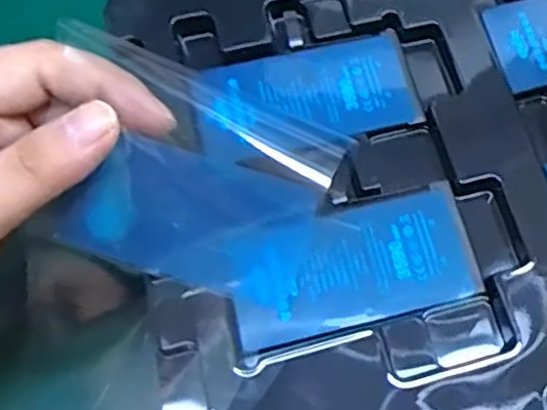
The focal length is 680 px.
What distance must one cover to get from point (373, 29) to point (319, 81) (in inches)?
1.31

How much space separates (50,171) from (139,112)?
0.110 ft

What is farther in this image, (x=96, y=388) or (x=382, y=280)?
(x=96, y=388)

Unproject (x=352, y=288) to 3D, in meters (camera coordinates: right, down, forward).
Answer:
(0.028, 0.029, 0.237)

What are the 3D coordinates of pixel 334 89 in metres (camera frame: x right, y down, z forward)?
(0.025, -0.046, 0.271)

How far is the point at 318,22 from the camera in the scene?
284 millimetres

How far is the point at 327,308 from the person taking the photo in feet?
0.773

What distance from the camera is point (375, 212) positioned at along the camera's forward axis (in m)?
0.248

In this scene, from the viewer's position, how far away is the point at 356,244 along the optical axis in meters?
0.244

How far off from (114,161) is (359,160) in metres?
0.087

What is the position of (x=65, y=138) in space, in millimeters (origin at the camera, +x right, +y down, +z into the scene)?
(-61, -20, 222)

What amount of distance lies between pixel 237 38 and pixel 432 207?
0.349 feet

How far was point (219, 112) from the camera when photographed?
0.890ft

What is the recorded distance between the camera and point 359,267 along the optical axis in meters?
0.239

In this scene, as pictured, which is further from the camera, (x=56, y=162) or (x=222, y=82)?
(x=222, y=82)

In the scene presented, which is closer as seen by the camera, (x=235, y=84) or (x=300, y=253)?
(x=300, y=253)

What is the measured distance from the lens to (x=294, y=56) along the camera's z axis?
0.281 m

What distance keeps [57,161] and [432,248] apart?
0.410 feet

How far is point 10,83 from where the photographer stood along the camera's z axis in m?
0.233

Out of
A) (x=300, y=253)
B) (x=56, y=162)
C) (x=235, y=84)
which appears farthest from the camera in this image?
(x=235, y=84)

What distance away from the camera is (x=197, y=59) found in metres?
0.295

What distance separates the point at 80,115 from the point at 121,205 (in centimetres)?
3.8

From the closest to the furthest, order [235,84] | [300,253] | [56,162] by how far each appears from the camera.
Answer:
[56,162] → [300,253] → [235,84]
